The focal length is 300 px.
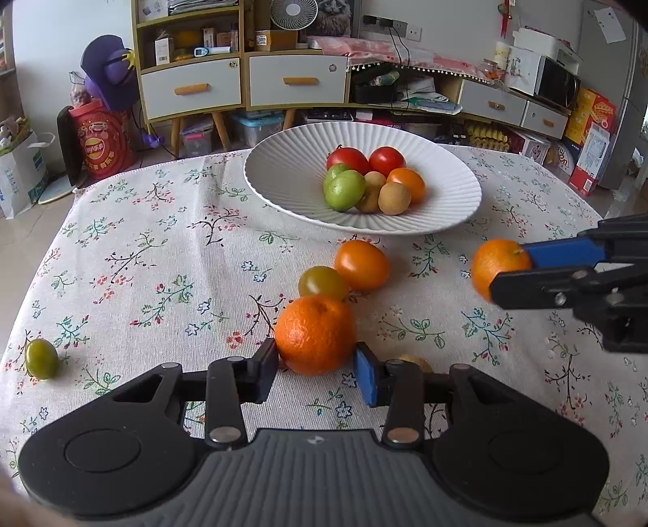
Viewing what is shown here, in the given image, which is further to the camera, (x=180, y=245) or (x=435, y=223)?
(x=180, y=245)

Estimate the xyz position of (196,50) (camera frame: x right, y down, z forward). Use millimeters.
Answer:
(-423, -812, 788)

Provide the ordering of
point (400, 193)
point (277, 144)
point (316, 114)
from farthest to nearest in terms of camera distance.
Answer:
point (316, 114)
point (277, 144)
point (400, 193)

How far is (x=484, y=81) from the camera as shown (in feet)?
3.294

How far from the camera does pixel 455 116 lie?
1.150 metres

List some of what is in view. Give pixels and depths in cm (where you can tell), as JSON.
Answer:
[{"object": "green fruit", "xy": [41, 359]}, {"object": "orange tomato", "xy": [361, 264], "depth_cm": 18.9}, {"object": "tablecloth", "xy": [162, 251], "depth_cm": 22.3}, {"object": "yellow-green tomato", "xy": [323, 283], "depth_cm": 17.8}, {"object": "cabinet", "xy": [243, 81], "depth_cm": 88.8}, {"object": "white ribbed bowl", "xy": [284, 162], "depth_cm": 27.4}]

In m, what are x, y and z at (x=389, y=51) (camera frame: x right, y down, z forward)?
(0.294, -0.887, 0.915)

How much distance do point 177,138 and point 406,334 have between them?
1172mm

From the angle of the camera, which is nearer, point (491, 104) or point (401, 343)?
point (401, 343)

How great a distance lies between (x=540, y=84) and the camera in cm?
98.6

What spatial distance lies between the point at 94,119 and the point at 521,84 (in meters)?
2.021

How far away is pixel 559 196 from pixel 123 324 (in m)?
0.572

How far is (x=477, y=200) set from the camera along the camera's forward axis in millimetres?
213

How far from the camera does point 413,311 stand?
0.192 meters

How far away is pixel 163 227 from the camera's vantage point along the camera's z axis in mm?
246

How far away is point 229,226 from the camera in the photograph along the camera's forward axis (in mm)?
236

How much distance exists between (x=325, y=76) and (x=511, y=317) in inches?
42.37

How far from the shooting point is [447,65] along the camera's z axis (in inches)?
38.11
